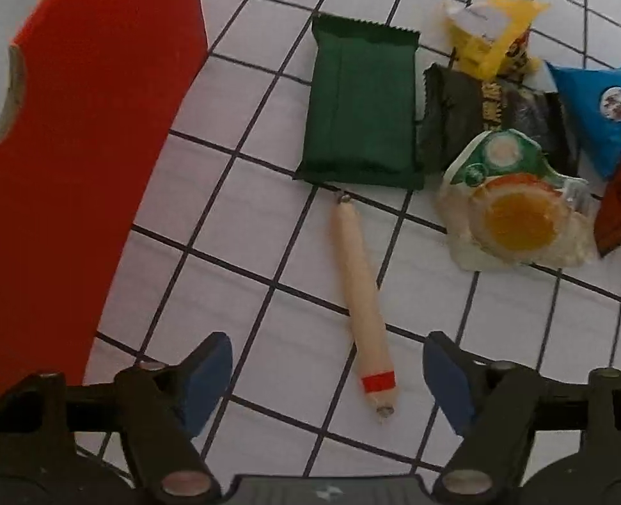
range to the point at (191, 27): 187mm
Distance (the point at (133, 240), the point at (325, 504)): 157mm
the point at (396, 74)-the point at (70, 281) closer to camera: The point at (70, 281)
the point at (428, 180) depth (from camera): 200mm
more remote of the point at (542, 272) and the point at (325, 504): The point at (542, 272)
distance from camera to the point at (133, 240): 188mm
